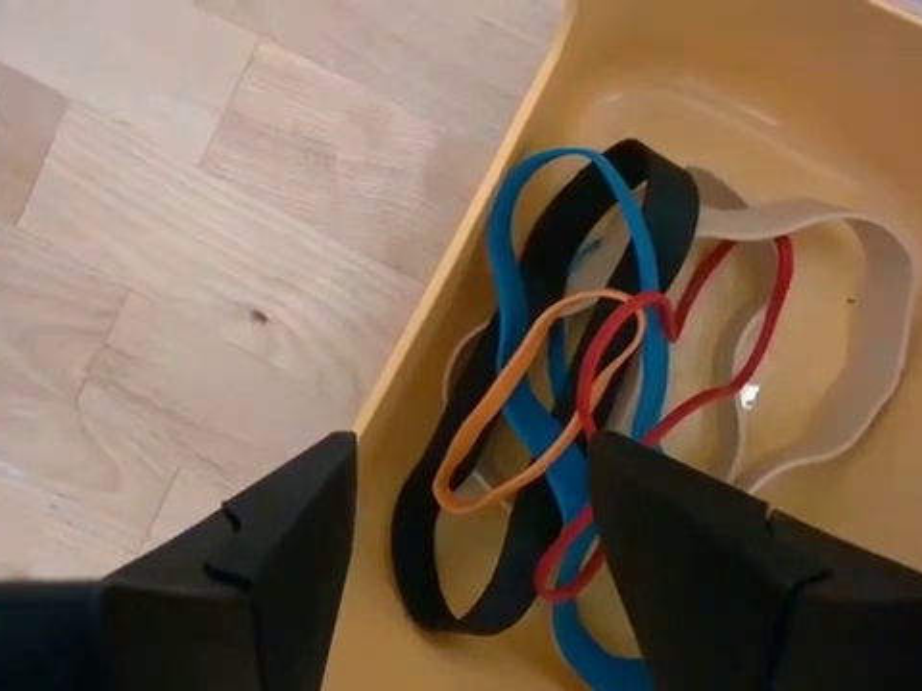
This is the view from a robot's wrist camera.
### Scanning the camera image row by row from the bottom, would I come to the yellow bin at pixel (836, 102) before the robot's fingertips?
no

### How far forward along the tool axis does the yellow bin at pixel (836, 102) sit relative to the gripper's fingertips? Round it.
8 cm

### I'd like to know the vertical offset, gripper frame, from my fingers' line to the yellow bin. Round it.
up 6 cm

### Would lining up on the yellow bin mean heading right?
yes

